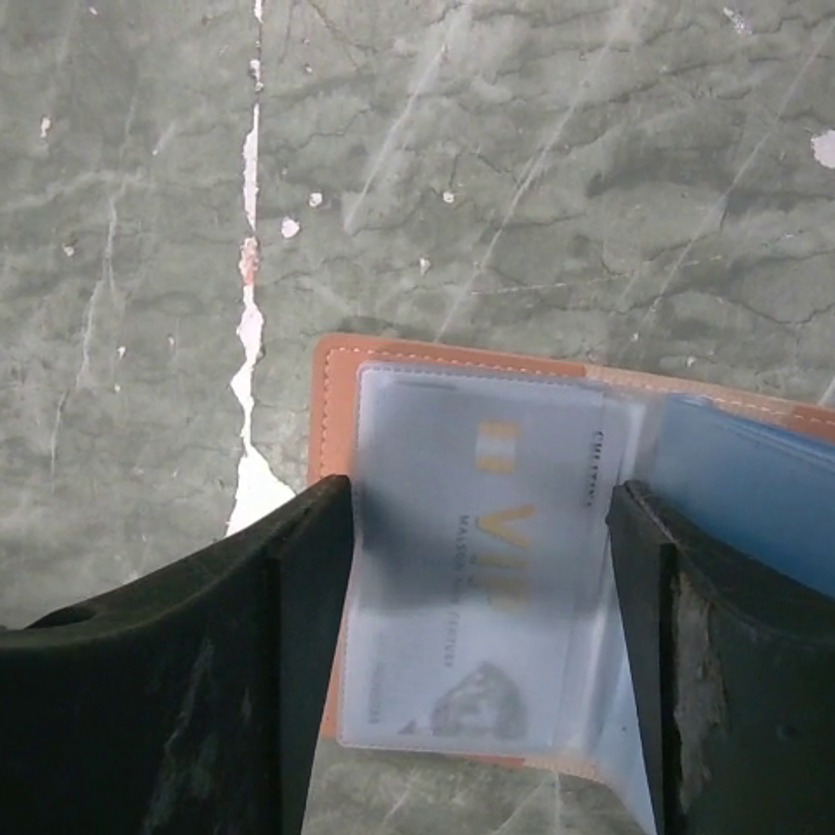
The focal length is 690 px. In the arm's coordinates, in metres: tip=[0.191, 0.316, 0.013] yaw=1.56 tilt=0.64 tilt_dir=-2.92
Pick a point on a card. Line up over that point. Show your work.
Card: pixel (482, 576)
Where the gripper would land: (496, 489)
Gap right in the picture ≈ -0.003 m
Gap up in the picture ≈ -0.021 m
Picture right, in the arm's axes = (cos(yaw), sin(yaw)) = (cos(1.56), sin(1.56)) = (0.011, 1.000)
Picture up, in the arm's axes = (-sin(yaw), cos(yaw)) = (-1.000, 0.011)
Move = gap right × picture right + gap up × picture up = -0.003 × (0.011, 1.000) + (-0.021) × (-1.000, 0.011) = (0.021, -0.003) m
Goal = tip + move = (0.191, 0.316) + (0.021, -0.003) = (0.212, 0.313) m
Distance to move = √(0.021² + (-0.003)²) = 0.021 m
Lined up already (within 0.02 m)? 0.021 ≥ 0.02, so no
